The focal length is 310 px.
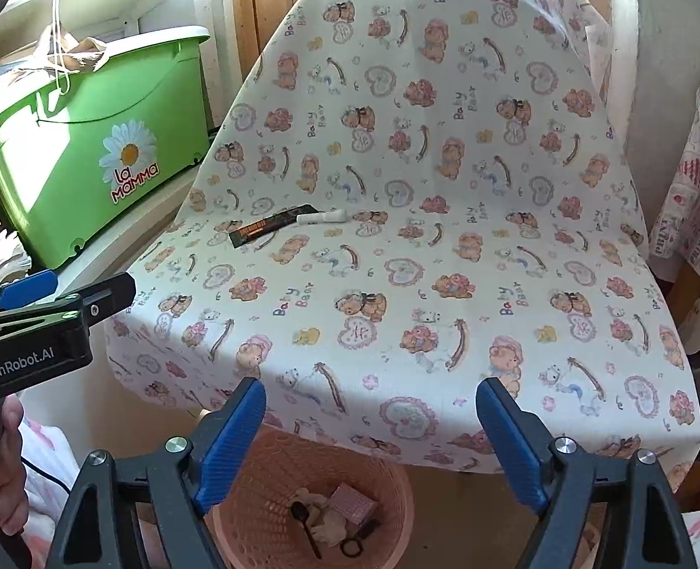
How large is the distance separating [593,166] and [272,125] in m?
0.36

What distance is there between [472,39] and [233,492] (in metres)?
0.58

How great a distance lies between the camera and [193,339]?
0.707 feet

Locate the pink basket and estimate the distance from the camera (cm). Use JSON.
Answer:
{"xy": [310, 512], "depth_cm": 42.9}

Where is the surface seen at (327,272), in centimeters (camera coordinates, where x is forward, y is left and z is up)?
(25.9, 1.9, 1.0)

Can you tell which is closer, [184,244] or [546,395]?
[546,395]

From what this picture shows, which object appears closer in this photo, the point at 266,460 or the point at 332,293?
the point at 332,293

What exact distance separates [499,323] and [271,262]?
0.651 ft

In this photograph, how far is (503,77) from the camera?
232mm

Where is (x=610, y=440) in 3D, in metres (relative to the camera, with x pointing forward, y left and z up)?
(0.118, -0.153, -0.092)

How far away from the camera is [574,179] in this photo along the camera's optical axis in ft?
0.87

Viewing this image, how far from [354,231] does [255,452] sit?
309 millimetres

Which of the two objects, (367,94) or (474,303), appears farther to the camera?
(367,94)

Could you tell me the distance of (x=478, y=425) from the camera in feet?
0.48

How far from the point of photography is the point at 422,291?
0.23 meters

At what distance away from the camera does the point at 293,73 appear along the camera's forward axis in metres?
0.29

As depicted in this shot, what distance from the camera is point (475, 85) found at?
24.8cm

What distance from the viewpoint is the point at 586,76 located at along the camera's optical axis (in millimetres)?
185
